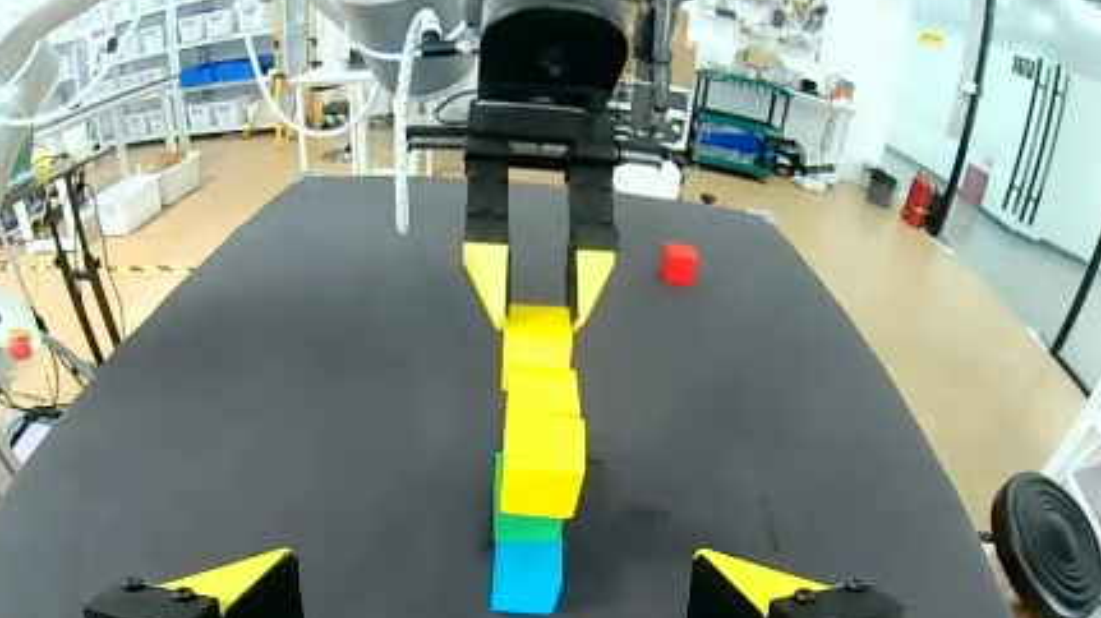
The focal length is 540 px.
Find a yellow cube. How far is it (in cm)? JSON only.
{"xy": [545, 445], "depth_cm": 20.6}
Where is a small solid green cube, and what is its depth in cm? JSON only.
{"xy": [507, 527], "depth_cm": 23.3}
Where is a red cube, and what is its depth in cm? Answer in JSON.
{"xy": [683, 259], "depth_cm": 49.3}
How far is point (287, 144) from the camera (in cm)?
355.3
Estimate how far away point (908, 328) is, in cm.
205.0
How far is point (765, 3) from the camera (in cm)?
326.9
